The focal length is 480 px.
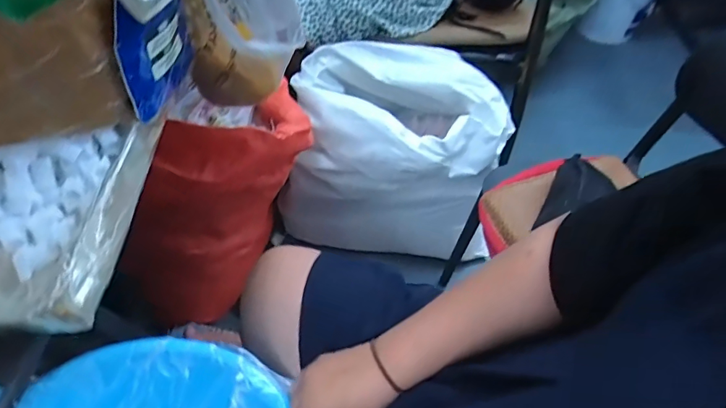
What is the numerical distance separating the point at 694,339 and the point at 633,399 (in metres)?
0.042

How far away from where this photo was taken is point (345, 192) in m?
1.082

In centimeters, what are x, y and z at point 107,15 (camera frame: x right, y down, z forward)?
(-22.4, -16.5, 41.7)

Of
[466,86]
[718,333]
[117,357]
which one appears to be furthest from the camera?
[466,86]

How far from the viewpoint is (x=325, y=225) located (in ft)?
3.841

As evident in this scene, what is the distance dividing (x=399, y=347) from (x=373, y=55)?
0.742 meters

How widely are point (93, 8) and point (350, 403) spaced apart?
0.422 meters

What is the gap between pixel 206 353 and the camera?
55.1 centimetres

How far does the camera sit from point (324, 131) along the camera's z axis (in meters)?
0.982

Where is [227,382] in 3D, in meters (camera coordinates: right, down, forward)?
(-0.157, 0.206, 0.550)

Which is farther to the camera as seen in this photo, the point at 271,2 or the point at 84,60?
the point at 271,2

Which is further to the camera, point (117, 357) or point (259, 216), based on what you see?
point (259, 216)

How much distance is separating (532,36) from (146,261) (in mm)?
940

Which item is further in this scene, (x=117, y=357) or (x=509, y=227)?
(x=509, y=227)

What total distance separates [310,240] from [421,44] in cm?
54.7

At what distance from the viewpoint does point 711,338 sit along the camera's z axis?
8.83 inches

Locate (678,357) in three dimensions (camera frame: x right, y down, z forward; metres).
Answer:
(0.155, 0.075, 0.234)

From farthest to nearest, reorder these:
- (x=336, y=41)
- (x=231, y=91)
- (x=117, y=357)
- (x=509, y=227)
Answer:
(x=336, y=41)
(x=509, y=227)
(x=231, y=91)
(x=117, y=357)

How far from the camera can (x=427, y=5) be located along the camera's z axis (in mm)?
1097

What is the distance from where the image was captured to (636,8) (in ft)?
5.199

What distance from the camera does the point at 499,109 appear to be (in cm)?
96.9

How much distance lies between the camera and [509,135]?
3.145 ft

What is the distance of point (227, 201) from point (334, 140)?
25.9cm
